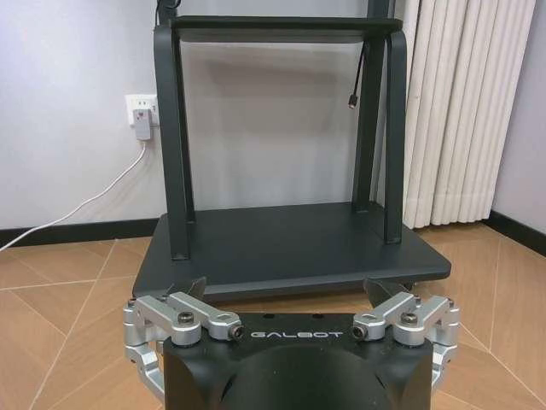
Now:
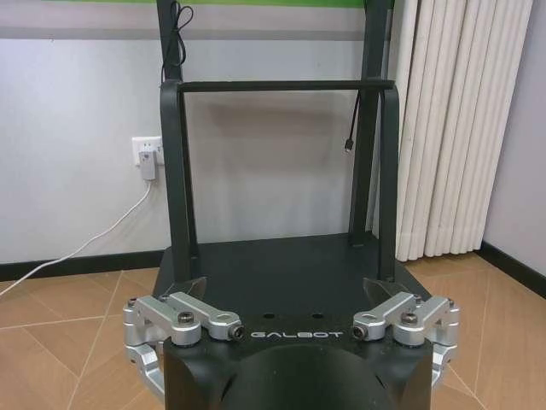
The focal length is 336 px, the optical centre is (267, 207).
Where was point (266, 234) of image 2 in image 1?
[266, 202]
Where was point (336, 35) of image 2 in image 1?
out of view
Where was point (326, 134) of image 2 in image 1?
[329, 95]
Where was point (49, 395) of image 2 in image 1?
[33, 352]
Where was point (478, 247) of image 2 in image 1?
[486, 216]
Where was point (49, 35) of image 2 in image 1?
out of view
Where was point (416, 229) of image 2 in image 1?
[423, 195]
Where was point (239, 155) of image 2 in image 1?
[238, 117]
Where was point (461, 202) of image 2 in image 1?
[469, 166]
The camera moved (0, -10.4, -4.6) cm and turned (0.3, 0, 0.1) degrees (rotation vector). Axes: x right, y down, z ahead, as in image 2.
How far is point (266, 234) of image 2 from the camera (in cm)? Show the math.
Match in image 1: (266, 202)
Lens distortion: small
Corrected for the turn = (266, 202) rotated by (-0.3, 0, -0.1) degrees = (266, 204)
Shift in y = 204 - 234 = -30 px
Pixels from centre = 204 - 207 = -3 px
Depth = (focal length * move down - pixels from centre * move ahead) / shift = (336 * (-10.4) - (-3) * (-4.6)) / (-30) = (-3494.4 - 13.8) / (-30) = -3508.2 / (-30) = 116.9 cm
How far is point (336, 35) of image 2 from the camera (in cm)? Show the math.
Match in image 1: out of view, so can't triangulate
Depth ≈ 96.9 cm
